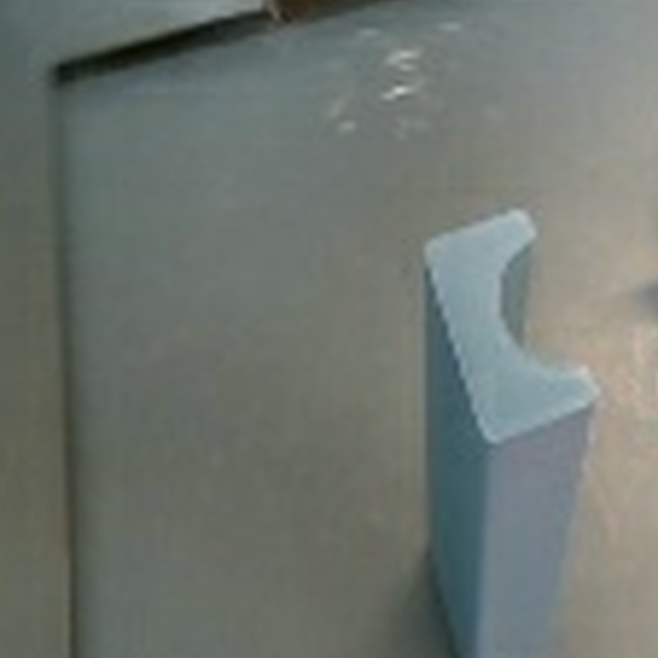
please estimate depth for the spot at pixel (235, 32)
A. 82cm B. 177cm C. 17cm D. 38cm
D.
Of the spot at pixel (526, 585) and the spot at pixel (101, 340), which sits deeper in the scene?
A. the spot at pixel (101, 340) B. the spot at pixel (526, 585)
A.
depth from camera for the spot at pixel (655, 96)
A. 34cm B. 18cm
A.
From the camera's viewpoint, is the spot at pixel (591, 556) closer in than the spot at pixel (37, 264)?
A. No B. Yes
B.
Say how far the spot at pixel (591, 556) is from the spot at pixel (37, 264).
A. 7cm B. 19cm C. 31cm D. 12cm
B.
Depth reading at the spot at pixel (334, 480)?
A. 28cm B. 6cm C. 13cm D. 59cm
A.
